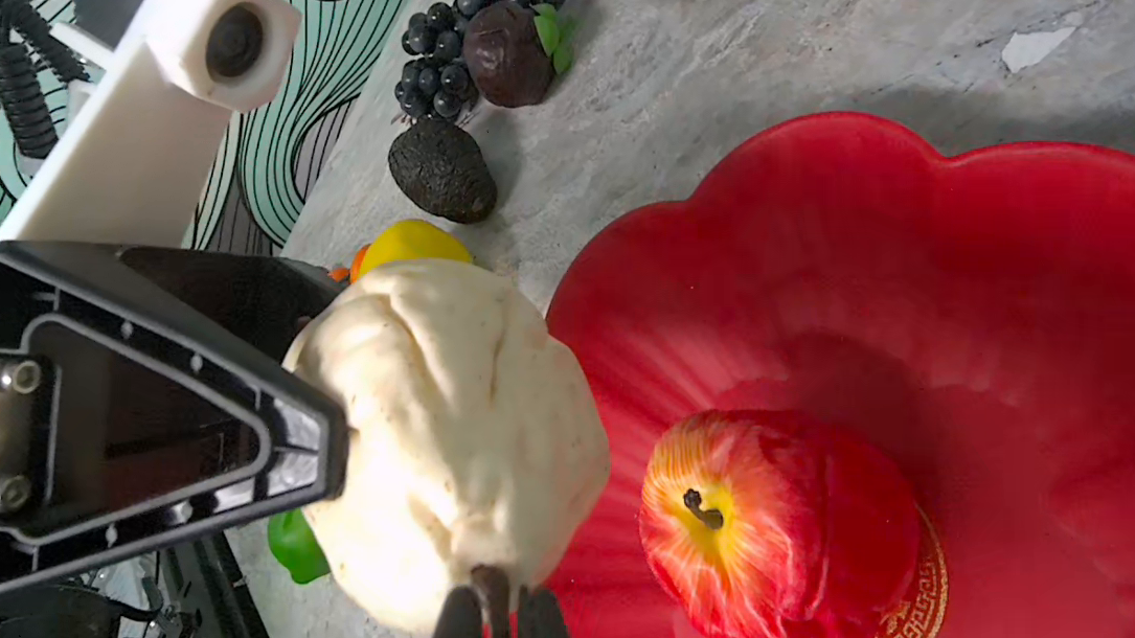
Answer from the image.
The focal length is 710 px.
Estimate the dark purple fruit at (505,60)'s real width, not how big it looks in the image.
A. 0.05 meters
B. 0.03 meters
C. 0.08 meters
A.
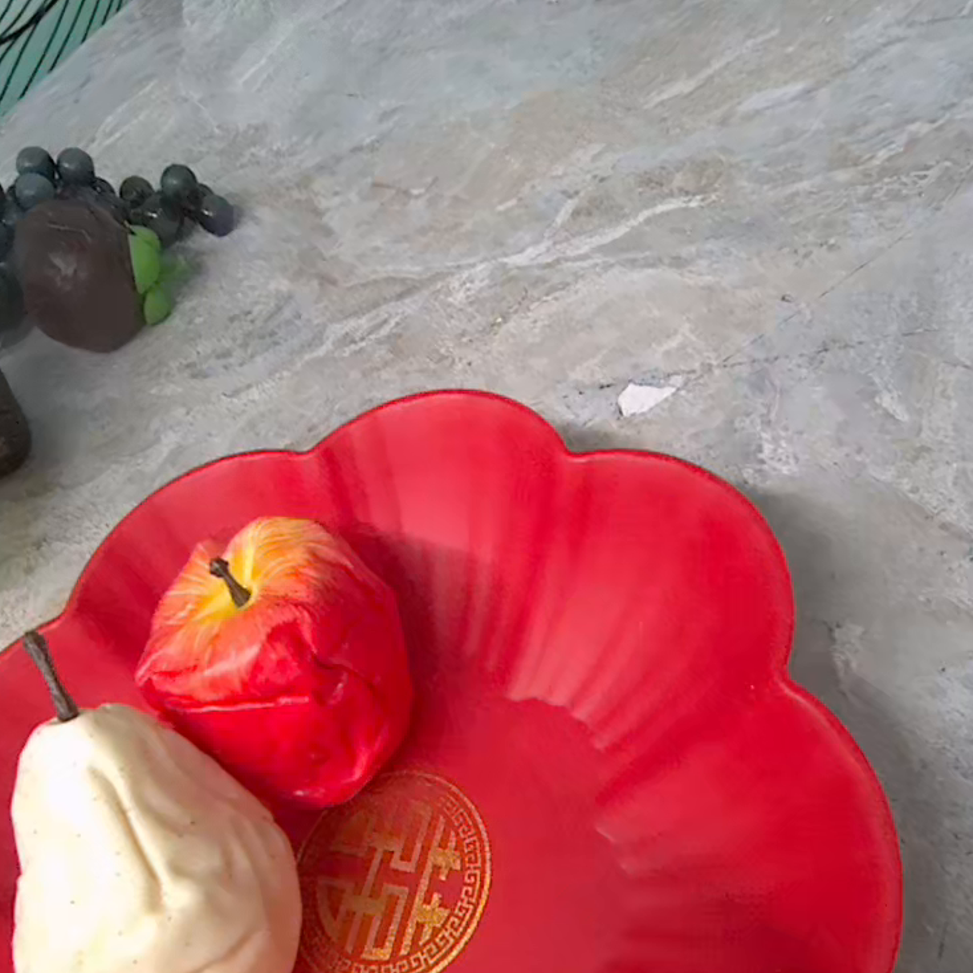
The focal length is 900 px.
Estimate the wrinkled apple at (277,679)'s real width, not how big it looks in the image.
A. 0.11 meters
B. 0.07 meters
B.
